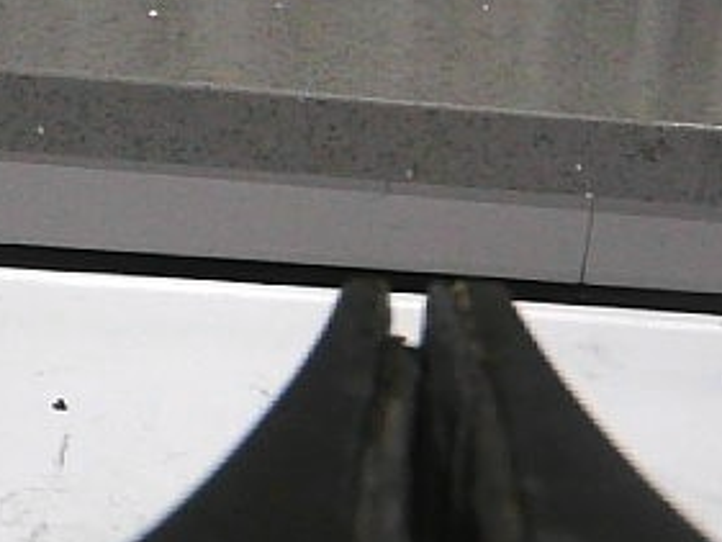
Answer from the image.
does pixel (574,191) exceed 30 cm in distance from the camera Yes.
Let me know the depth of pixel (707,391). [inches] That's 21.4 in.
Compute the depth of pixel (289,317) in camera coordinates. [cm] Pixel (289,317) sits about 57.6 cm away.
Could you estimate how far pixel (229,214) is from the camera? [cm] That's 59.7 cm.
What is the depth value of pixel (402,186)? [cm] Looks like 58.6 cm.
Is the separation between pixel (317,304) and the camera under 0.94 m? Yes.
